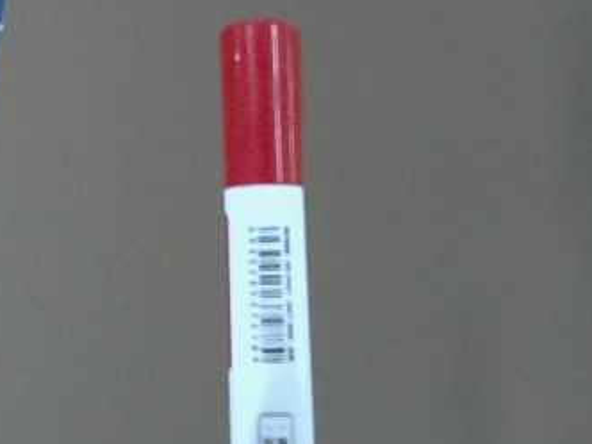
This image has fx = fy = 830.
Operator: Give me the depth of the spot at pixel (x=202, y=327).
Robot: 0.326 m
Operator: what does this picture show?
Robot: a marker-like object with a red cap and a white body with a barcode on it, against a plain grayish-brown background.
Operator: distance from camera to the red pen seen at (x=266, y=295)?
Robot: 0.142 m
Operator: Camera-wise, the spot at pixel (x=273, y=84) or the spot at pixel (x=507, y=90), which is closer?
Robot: The spot at pixel (x=273, y=84)
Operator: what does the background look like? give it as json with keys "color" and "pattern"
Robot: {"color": "grayish brown", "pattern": "plain"}
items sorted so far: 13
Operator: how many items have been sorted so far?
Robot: 13 items have been sorted so far.
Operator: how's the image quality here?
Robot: a bit grainy and soft
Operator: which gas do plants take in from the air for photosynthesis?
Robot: plants take in carbon dioxide for photosynthesis.
